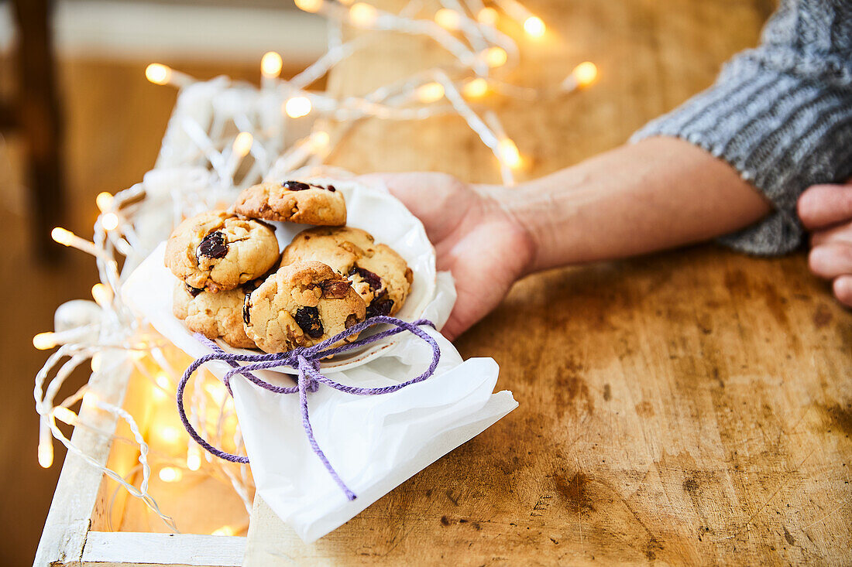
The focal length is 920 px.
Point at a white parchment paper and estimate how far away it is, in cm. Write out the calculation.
Location: (348, 417)
Opposite edges: (126, 302), (491, 424)
Size in the image = sqrt((491 - 126)^2 + (424 - 302)^2) = 385 px
Actual size: about 20.6 cm
Depth = focal length * actual size / size in the image = 920 * 20.6 / 385 = 49.2 cm
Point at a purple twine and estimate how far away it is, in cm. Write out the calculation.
Location: (305, 377)
Opposite edges: (177, 409), (435, 343)
Size in the image = sqrt((435 - 177)^2 + (409 - 343)^2) = 266 px
Actual size: about 14.3 cm
Depth = focal length * actual size / size in the image = 920 * 14.3 / 266 = 49.5 cm
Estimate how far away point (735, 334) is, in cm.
61.5
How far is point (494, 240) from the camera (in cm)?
61.4
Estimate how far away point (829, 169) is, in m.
0.658
